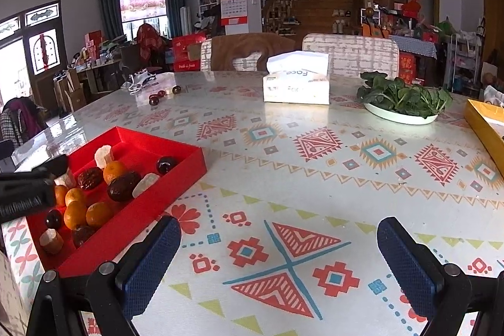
Input: Which way does the white tissue box seen at (287, 86) need to move relative to the camera to reach the dark fruit seen at (167, 163), farther or closer?
a. farther
b. closer
Output: b
Input: Looking at the gripper camera image, is the white tissue box seen at (287, 86) wider than 0.03 m?
a. Yes
b. No
Output: a
Input: The dark fruit seen at (167, 163) is fixed in place; which horizontal direction should the white tissue box seen at (287, 86) be shifted to reach it?
a. right
b. left
Output: b
Input: The dark fruit seen at (167, 163) remains still. In the picture, must the white tissue box seen at (287, 86) travel down or up to get to it?
a. up
b. down
Output: b
